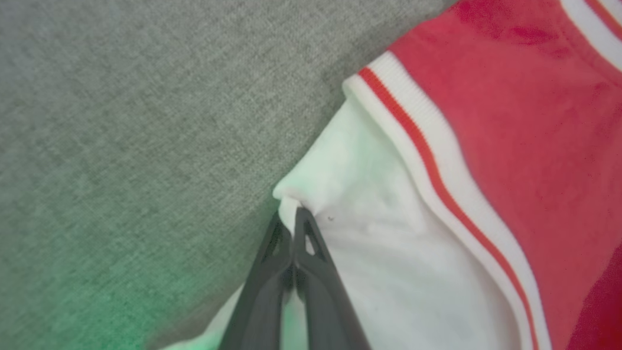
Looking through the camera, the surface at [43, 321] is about 8.5 cm away.
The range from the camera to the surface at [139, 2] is 8.7 cm.
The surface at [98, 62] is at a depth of 8.5 cm.
